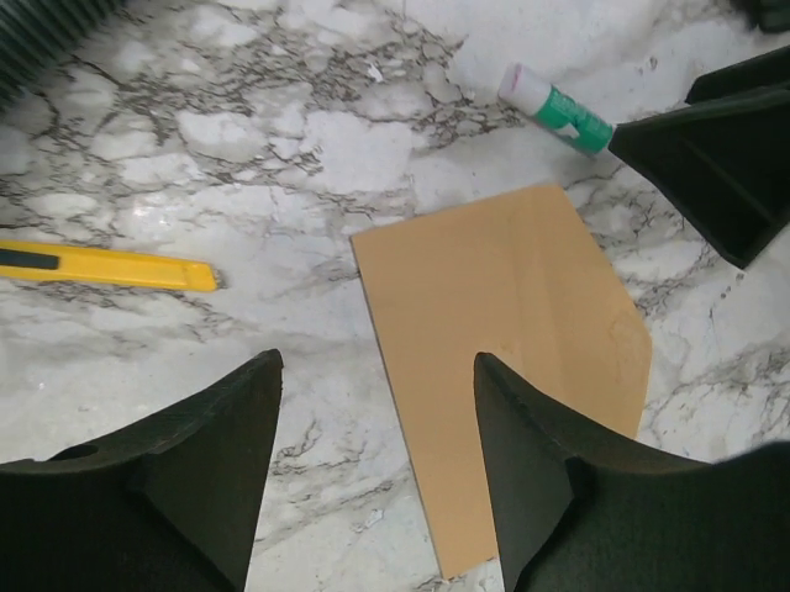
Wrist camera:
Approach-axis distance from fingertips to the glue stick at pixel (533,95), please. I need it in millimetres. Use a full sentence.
The along-axis distance from the fingertips to the glue stick at pixel (533,95) works out to 177 millimetres.
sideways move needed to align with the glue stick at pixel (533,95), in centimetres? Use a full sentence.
The left/right gap between the gripper fingers and the glue stick at pixel (533,95) measures 8.1 centimetres right.
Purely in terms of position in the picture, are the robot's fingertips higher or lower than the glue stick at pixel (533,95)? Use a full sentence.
In the picture, the robot's fingertips appear lower than the glue stick at pixel (533,95).
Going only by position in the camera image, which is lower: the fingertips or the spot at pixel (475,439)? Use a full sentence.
The spot at pixel (475,439) is lower in the camera image.
